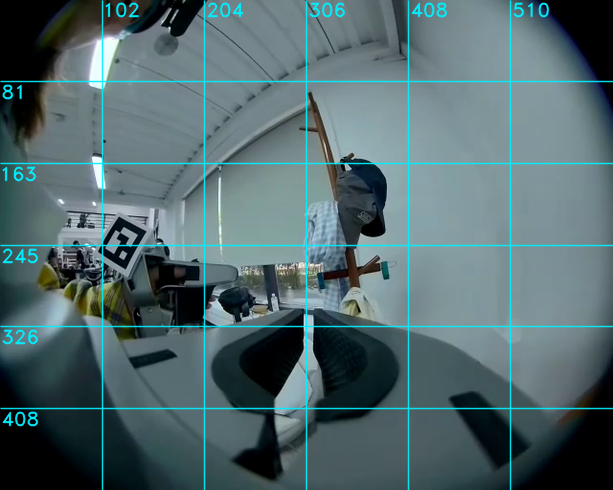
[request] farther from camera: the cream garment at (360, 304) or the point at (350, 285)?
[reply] the point at (350, 285)
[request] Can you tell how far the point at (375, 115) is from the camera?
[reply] 79.5 cm
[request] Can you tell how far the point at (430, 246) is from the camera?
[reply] 67.4 cm
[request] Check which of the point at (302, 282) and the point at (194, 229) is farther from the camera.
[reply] the point at (194, 229)
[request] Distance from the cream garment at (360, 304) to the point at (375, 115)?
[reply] 123.2 cm
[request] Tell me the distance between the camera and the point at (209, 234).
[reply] 208.9 cm
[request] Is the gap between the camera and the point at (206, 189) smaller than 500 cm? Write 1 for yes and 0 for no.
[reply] 1
